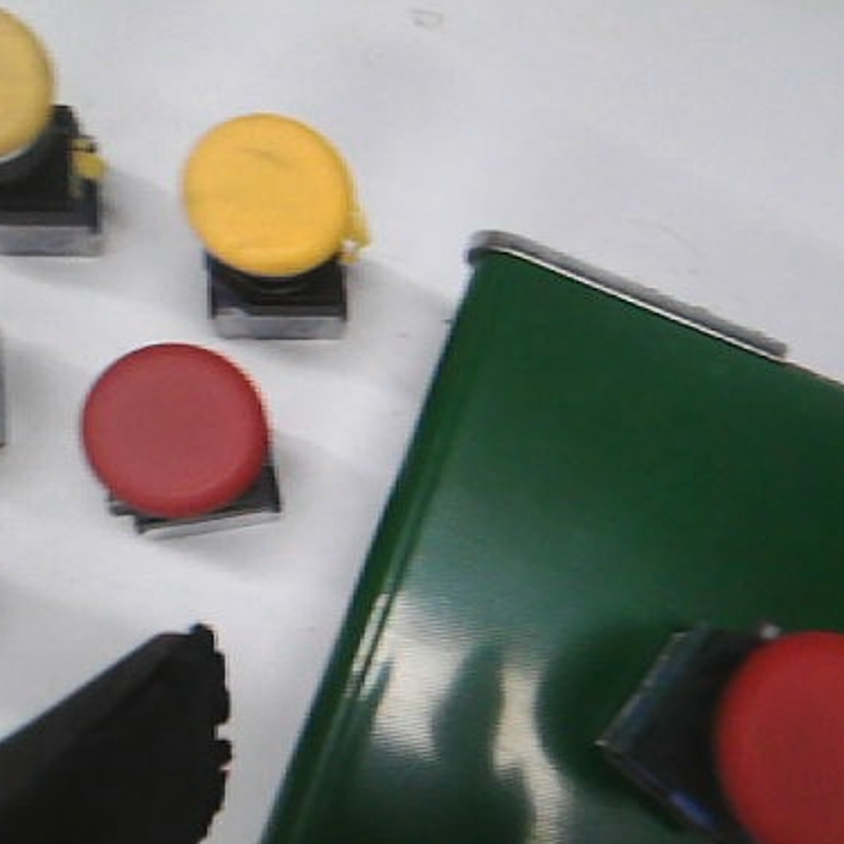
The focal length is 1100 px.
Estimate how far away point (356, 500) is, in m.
0.315
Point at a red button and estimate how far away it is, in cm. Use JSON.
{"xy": [176, 431], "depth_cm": 23.6}
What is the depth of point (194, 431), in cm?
23.7
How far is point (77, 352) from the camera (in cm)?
30.9
